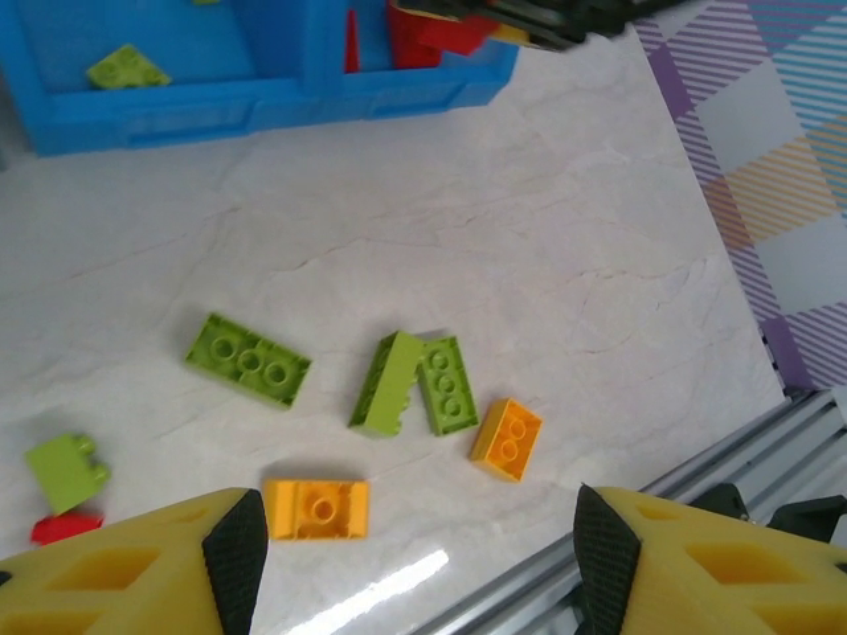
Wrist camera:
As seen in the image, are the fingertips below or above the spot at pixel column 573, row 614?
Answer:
In the image, the fingertips are above the spot at pixel column 573, row 614.
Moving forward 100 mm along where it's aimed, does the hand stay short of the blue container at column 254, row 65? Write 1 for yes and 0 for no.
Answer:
1
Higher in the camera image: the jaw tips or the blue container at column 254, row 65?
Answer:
The blue container at column 254, row 65 is higher in the camera image.
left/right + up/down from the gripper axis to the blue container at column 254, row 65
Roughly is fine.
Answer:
Translate 109 mm left and 74 mm up.
